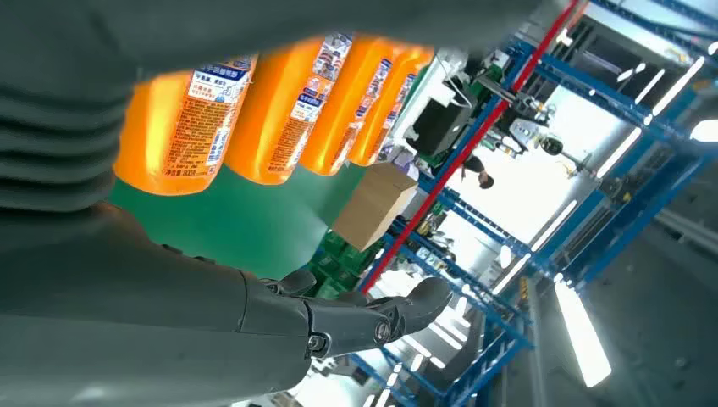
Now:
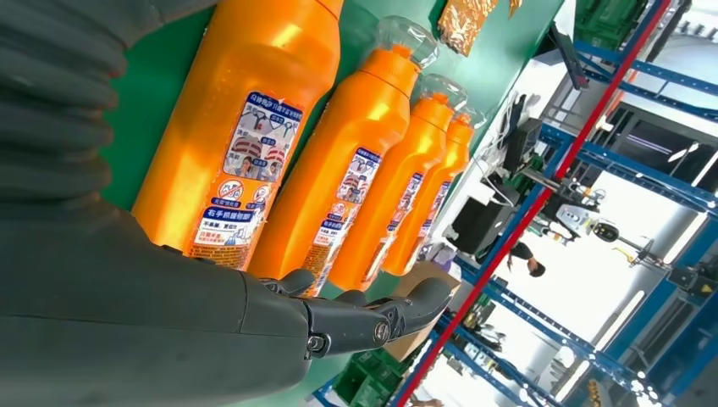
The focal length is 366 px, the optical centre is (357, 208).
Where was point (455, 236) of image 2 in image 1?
[416, 137]
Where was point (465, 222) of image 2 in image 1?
[425, 123]
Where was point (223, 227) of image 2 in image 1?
[213, 82]
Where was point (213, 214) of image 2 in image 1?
[204, 68]
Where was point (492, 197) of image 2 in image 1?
[452, 99]
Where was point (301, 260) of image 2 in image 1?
[278, 133]
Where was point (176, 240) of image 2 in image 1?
[170, 91]
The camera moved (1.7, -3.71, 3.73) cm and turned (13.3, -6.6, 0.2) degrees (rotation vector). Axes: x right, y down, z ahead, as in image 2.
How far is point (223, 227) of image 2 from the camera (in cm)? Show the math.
Same point in image 1: (213, 82)
Lens distortion: small
Corrected for the turn = (213, 82) rotated by (-13.3, 6.6, -0.2) degrees = (265, 175)
Parallax in y = 175 − 227 = -52 px
Pixels from centre = 175 − 208 = -33 px
Depth = (focal length × move down − pixels from centre × move ahead) / parallax = (366 × (-3.71) − (-33) × 3.73) / (-52) = (-1357.86 − (-123.09)) / (-52) = -1234.77 / (-52) = 23.7 cm
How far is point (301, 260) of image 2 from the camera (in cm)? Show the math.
Same point in image 1: (278, 133)
Lens distortion: small
Corrected for the turn = (278, 133) rotated by (-13.3, 6.6, -0.2) degrees = (322, 220)
Parallax in y = 220 − 260 = -40 px
Pixels from centre = 220 − 208 = 12 px
Depth = (focal length × move down − pixels from centre × move ahead) / parallax = (366 × (-3.71) − 12 × 3.73) / (-40) = (-1357.86 − 44.76) / (-40) = -1402.62 / (-40) = 35.1 cm
